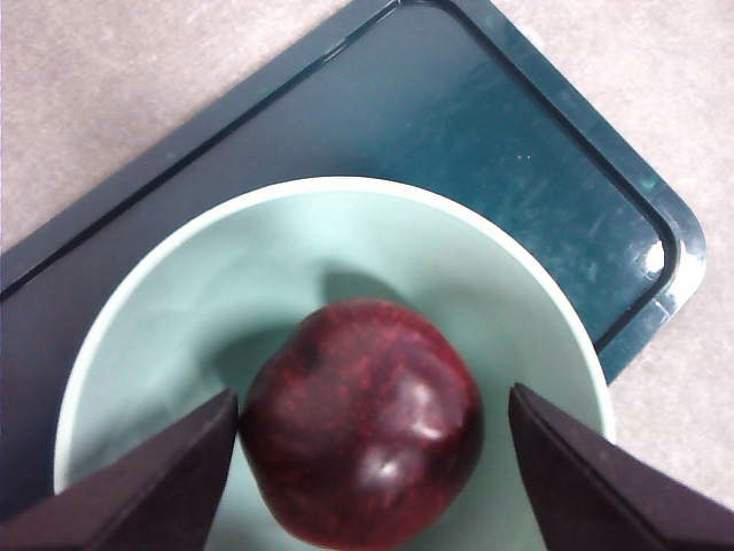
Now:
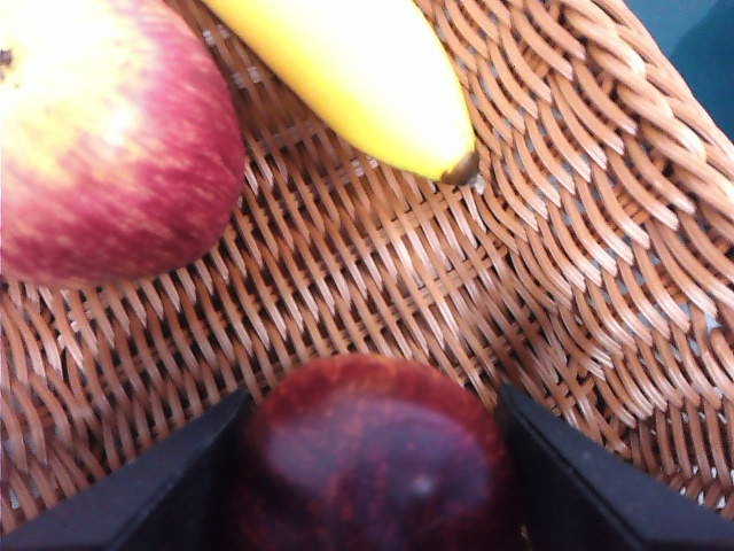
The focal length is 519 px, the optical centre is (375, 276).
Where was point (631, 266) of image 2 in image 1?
out of view
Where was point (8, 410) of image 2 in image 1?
out of view
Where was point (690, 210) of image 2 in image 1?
out of view
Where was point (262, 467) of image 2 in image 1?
moved
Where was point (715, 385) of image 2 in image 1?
out of view
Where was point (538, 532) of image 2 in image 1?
on the gripper
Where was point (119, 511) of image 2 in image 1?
on the gripper
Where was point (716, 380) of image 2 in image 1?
out of view
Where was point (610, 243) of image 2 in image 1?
out of view
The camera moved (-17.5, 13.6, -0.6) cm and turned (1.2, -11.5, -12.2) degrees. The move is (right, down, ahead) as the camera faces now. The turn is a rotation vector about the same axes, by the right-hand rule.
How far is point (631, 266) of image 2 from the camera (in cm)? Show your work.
Same point in image 1: out of view, so can't triangulate
Depth by eye ≈ 12.4 cm
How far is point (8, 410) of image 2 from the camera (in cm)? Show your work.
Same point in image 1: out of view, so can't triangulate
Depth by eye ≈ 13.3 cm
